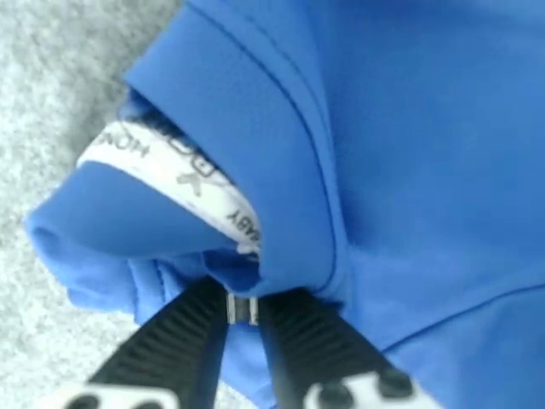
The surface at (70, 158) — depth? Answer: 10.3 cm.
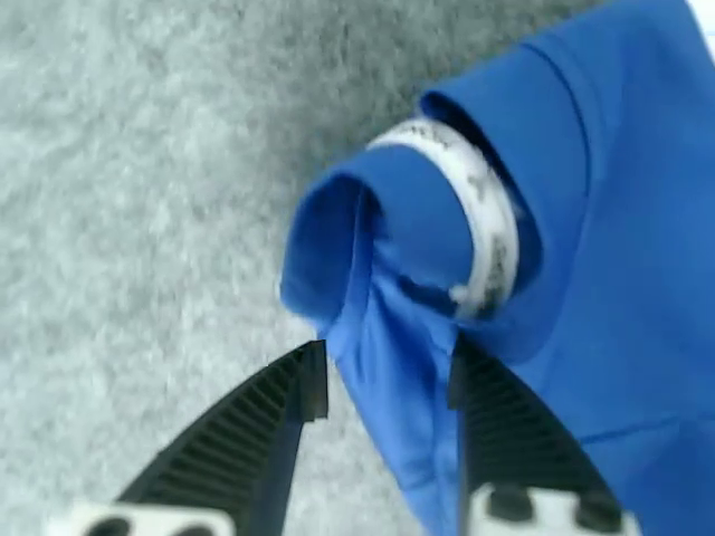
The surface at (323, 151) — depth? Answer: 13.1 cm.
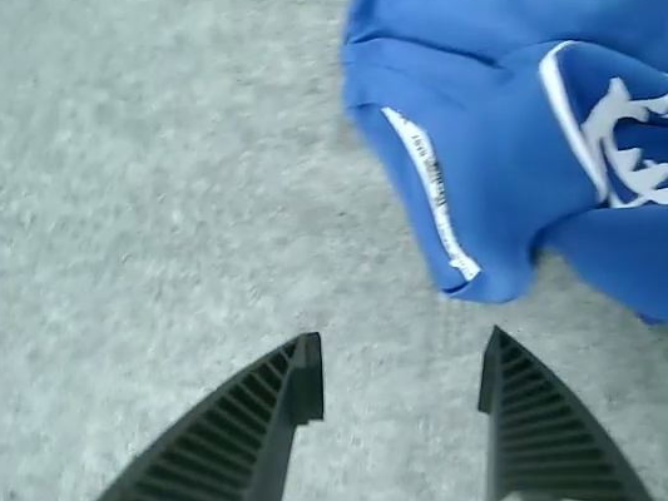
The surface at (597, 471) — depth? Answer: 8.5 cm.
